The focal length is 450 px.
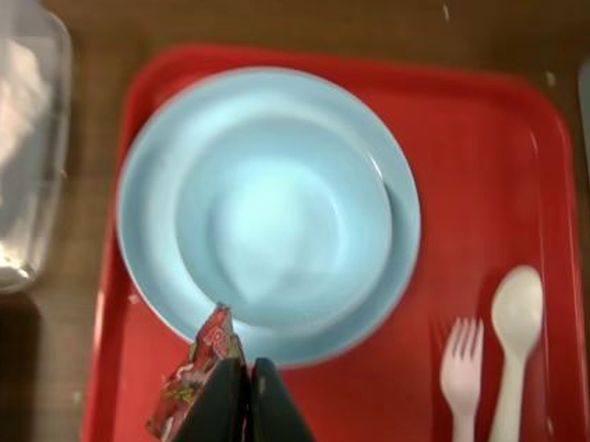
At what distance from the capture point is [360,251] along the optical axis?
294mm

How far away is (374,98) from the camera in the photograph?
324 millimetres

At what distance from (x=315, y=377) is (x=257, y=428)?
226 mm

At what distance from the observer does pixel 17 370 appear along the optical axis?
254mm

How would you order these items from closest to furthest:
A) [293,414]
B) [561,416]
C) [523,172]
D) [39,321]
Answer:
[293,414]
[39,321]
[561,416]
[523,172]

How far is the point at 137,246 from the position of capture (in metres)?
0.27

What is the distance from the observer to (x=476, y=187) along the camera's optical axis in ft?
1.06

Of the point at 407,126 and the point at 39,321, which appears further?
the point at 407,126

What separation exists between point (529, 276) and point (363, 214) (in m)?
0.11

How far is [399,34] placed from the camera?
1.113 feet

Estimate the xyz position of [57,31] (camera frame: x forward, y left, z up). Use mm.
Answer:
(288, 159, 128)

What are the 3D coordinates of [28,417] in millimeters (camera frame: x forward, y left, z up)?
(251, 157, -116)

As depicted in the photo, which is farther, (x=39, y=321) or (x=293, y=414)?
(x=39, y=321)

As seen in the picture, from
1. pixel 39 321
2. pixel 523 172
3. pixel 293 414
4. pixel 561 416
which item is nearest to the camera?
pixel 293 414

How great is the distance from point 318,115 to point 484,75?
12.3cm

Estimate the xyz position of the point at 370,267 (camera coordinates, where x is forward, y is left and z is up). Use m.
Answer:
(0.289, -0.046, -0.029)

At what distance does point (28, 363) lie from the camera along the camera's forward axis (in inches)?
10.08

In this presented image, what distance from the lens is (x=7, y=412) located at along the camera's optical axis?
24.9 centimetres

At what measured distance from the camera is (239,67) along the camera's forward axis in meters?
0.31

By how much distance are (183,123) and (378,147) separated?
0.417ft

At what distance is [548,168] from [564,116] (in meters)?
0.05

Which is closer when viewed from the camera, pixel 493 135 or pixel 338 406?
pixel 338 406

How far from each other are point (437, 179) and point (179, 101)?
0.18 metres
